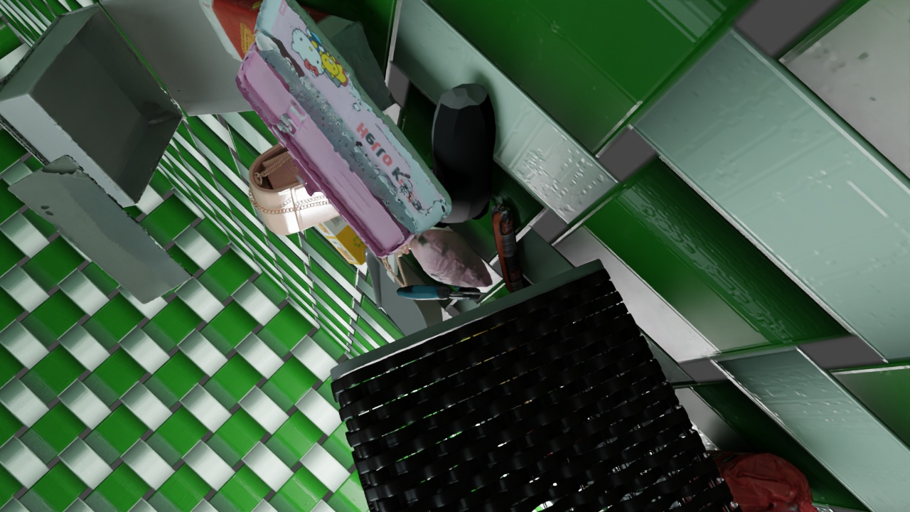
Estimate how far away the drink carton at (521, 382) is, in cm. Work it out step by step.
Opposite edges: (483, 391), (556, 382)
Physical size ≈ 9.5 cm
Size in the image = √((556 - 483)² + (391 - 382)²) = 74 px
Focal length ≈ 650 px
Distance = focal length × physical size / size in the image = 650 × 9.5 / 74 = 83.4 cm
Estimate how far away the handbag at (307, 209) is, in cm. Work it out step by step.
Opposite edges: (264, 151), (353, 258)
Physical size ≈ 15.2 cm
Size in the image = √((353 - 264)² + (258 - 151)²) = 139 px
Distance = focal length × physical size / size in the image = 650 × 15.2 / 139 = 71.1 cm
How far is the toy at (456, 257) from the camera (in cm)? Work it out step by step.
Opposite edges: (426, 230), (477, 287)
Physical size ≈ 8.0 cm
Size in the image = √((477 - 426)² + (287 - 230)²) = 76 px
Distance = focal length × physical size / size in the image = 650 × 8.0 / 76 = 68.4 cm
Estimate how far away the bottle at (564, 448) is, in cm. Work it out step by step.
Opposite edges: (569, 418), (569, 482)
Physical size ≈ 8.3 cm
Size in the image = 482 - 418 = 64 px
Distance = focal length × physical size / size in the image = 650 × 8.3 / 64 = 84.3 cm
